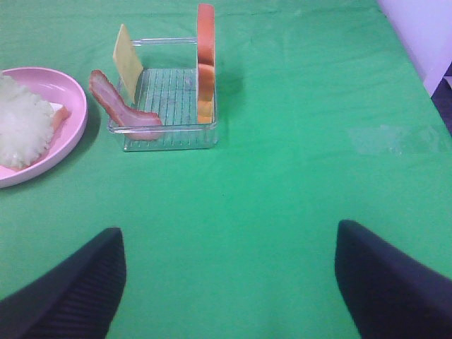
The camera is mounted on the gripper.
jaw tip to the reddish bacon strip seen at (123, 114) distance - 0.36 m
